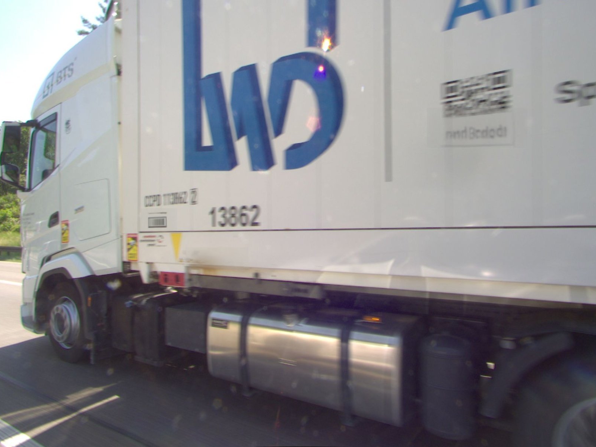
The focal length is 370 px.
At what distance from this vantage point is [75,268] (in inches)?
158

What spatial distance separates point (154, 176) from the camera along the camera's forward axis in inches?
135

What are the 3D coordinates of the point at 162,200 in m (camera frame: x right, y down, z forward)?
(-1.20, -0.19, 3.25)

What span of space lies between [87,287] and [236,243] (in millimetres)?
2744

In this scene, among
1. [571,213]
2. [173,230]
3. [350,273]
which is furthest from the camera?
[173,230]

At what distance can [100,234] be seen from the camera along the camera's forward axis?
3.80m

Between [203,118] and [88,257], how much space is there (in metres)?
2.26

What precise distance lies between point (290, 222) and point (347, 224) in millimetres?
390

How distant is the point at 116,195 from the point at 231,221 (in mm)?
1592

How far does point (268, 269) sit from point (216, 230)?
1.89ft

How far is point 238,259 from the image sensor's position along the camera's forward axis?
2782 mm

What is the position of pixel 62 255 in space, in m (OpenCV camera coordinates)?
(-2.75, 0.36, 4.25)

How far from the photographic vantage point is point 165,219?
323cm

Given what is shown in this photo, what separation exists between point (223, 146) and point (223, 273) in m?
0.95

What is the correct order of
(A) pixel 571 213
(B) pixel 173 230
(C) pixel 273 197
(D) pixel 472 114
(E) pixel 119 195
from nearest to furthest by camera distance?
(A) pixel 571 213, (D) pixel 472 114, (C) pixel 273 197, (B) pixel 173 230, (E) pixel 119 195

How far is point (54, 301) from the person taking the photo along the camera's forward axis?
14.1ft

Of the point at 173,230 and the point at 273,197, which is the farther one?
the point at 173,230

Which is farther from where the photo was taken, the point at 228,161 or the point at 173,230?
the point at 173,230

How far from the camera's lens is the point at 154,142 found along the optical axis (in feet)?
11.2

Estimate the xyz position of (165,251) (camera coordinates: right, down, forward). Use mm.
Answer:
(-1168, 238, 3223)

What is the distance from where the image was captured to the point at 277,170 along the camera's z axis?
8.59 feet

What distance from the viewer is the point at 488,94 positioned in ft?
6.25

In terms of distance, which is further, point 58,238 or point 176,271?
point 58,238
